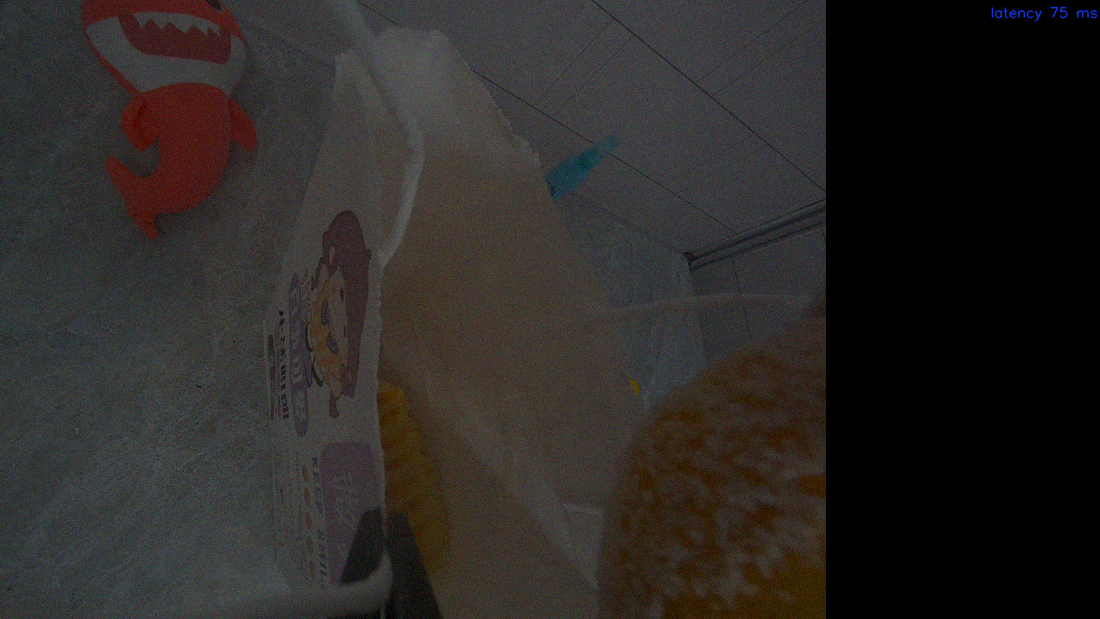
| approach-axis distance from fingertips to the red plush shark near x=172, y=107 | 28.1 centimetres |
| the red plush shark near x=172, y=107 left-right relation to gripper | Left |
